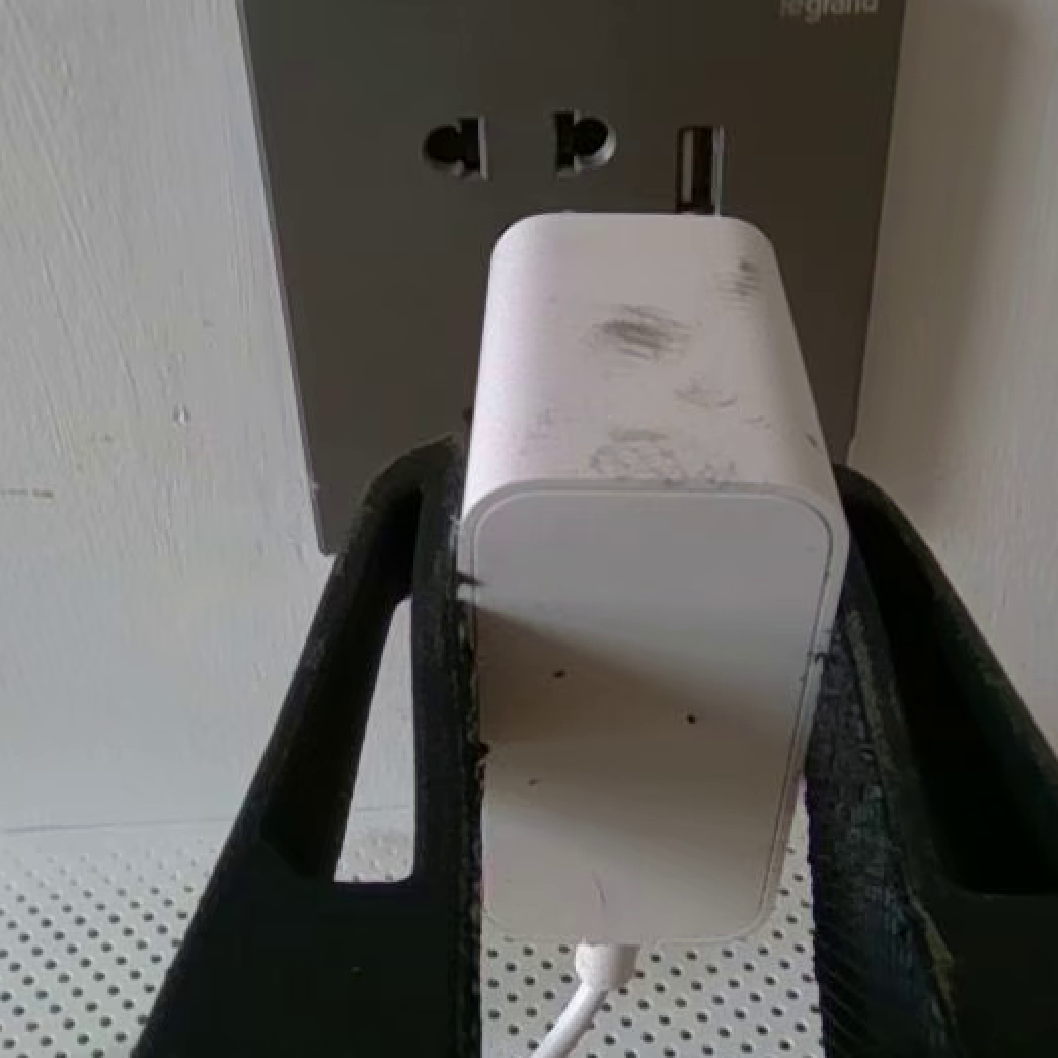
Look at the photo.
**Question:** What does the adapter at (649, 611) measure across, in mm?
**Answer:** 29 mm

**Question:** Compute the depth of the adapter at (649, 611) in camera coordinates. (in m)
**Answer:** 0.10 m

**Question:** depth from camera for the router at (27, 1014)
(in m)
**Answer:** 0.22 m

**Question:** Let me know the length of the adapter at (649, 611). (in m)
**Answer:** 0.07 m

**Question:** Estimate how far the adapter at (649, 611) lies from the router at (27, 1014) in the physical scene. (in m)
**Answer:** 0.16 m

